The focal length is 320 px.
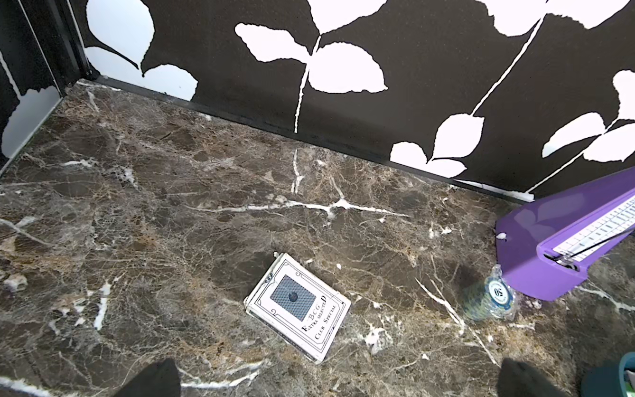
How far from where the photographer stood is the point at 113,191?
0.366 m

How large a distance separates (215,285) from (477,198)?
0.418m

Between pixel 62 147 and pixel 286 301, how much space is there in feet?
0.961

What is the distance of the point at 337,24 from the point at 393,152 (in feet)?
0.712

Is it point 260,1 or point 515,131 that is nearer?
point 260,1

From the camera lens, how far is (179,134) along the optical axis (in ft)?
1.399

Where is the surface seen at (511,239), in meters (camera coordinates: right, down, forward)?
(0.285, 0.056, 0.444)

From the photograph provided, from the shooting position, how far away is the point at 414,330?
1.207ft

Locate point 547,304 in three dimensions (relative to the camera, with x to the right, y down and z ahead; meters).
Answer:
(0.336, 0.144, 0.438)

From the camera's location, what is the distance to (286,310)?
0.324 meters

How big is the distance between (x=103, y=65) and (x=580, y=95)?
64.5 cm

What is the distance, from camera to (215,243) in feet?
1.192

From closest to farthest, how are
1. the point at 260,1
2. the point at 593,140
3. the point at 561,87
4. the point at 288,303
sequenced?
the point at 288,303, the point at 260,1, the point at 561,87, the point at 593,140

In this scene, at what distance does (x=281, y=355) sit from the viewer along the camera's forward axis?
321mm

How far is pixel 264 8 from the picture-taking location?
37.0cm

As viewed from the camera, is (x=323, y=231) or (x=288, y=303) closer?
(x=288, y=303)

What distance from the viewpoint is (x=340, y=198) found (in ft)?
1.444

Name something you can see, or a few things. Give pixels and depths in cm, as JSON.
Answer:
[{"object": "purple metronome", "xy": [582, 235], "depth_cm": 36.4}, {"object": "small jar", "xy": [490, 297], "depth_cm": 35.7}, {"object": "card box", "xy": [297, 307], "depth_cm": 32.8}]
